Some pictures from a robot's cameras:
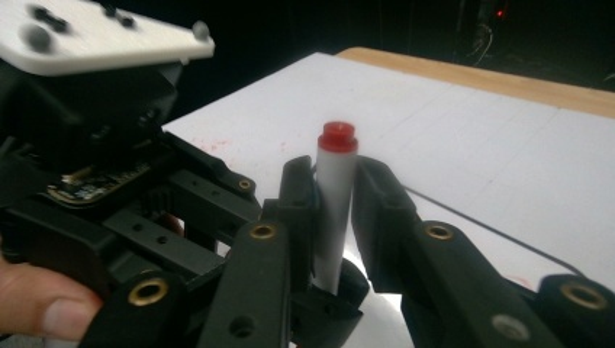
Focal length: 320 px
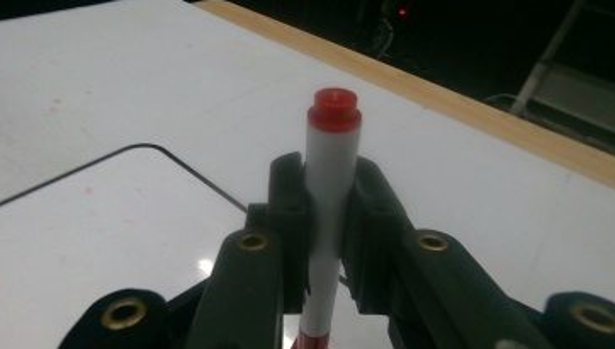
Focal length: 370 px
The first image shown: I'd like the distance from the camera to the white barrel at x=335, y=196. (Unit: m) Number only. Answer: 0.088
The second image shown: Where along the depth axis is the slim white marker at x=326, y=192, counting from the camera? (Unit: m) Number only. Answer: 0.086
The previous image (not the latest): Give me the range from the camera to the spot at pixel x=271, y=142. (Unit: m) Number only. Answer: 0.377
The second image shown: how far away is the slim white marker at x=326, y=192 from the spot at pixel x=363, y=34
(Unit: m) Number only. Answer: 1.739
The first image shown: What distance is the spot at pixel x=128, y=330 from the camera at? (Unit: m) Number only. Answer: 0.048
